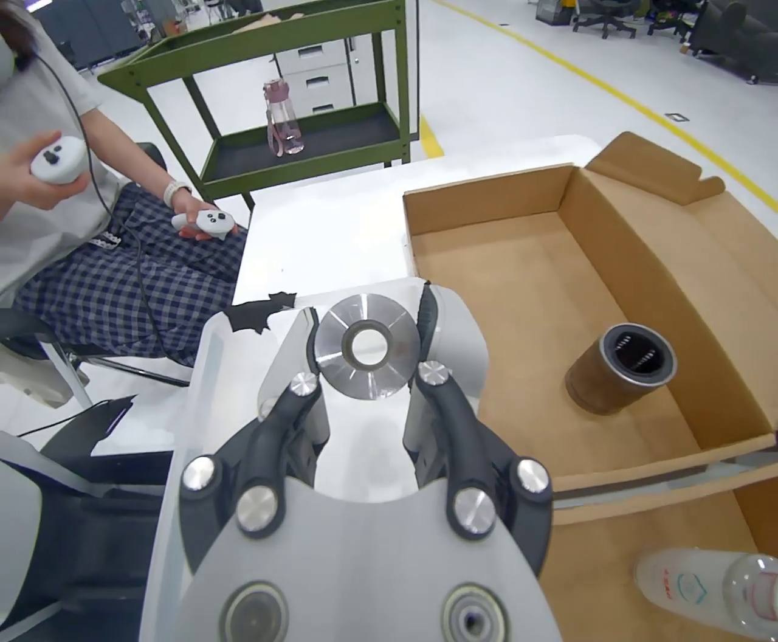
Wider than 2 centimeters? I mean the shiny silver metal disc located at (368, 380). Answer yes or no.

Yes.

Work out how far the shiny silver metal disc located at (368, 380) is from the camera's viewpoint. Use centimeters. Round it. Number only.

10

